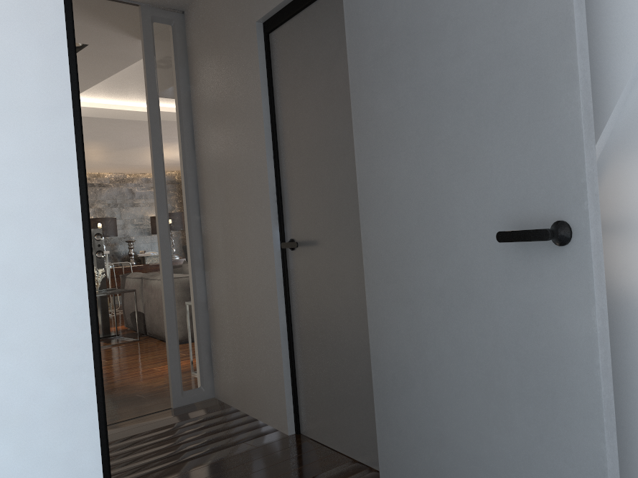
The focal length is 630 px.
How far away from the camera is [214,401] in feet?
13.4

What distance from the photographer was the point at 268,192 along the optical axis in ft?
10.6

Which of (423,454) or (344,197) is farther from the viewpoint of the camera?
(344,197)

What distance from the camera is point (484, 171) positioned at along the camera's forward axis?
5.31 ft

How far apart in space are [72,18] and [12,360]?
0.80 m

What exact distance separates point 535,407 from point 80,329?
110cm

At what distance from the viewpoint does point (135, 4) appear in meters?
4.00

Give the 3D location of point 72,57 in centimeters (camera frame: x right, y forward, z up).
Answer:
(-58, 157, 43)

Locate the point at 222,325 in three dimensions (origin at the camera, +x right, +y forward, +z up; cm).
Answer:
(-58, 397, -53)

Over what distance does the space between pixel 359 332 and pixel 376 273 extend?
642 mm

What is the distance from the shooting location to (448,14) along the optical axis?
170 cm

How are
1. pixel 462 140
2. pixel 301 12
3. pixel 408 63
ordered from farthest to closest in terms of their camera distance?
1. pixel 301 12
2. pixel 408 63
3. pixel 462 140

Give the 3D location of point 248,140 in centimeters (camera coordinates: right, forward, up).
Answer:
(-37, 341, 52)

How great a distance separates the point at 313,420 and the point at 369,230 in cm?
136

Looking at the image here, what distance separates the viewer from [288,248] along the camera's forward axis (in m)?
3.20

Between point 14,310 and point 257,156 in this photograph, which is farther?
point 257,156

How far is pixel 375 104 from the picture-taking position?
80.0 inches

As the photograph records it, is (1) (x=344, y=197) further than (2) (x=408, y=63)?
Yes

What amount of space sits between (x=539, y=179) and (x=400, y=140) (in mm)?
566

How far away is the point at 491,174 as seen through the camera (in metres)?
1.60

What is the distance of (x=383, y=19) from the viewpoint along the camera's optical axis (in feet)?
6.44

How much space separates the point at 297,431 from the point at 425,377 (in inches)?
59.3

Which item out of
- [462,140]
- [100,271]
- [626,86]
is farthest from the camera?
[100,271]
